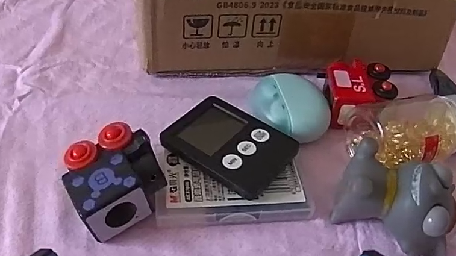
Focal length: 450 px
To push the pink cloth at (38,62) out of the shot without it ever being centred, should the camera turn right or left?
[A] left
[B] right

B

Suppose the red toy car is pushed on its right side, camera view. Does it slide toward the black timer?
[A] yes
[B] no

A

For an arm entering from the left edge of the camera's view, which of the cube toy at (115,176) or the black timer is first in line?
[A] the black timer
[B] the cube toy

B

A pointer held at the cube toy should indicate the red toy car. Which way in the image does it aim horizontally, left or right?
[A] left
[B] right

B

